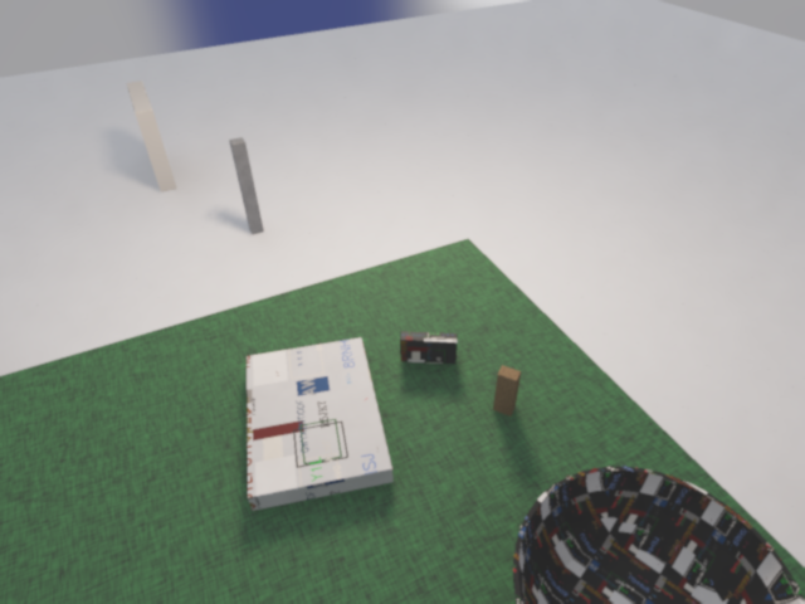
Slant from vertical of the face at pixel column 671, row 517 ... 31°
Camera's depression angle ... 40°
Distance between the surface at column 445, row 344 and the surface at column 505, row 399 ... 0.10 meters
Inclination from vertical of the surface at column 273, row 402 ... 90°
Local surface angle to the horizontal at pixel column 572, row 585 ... 0°
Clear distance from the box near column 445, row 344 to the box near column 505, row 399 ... 0.07 meters
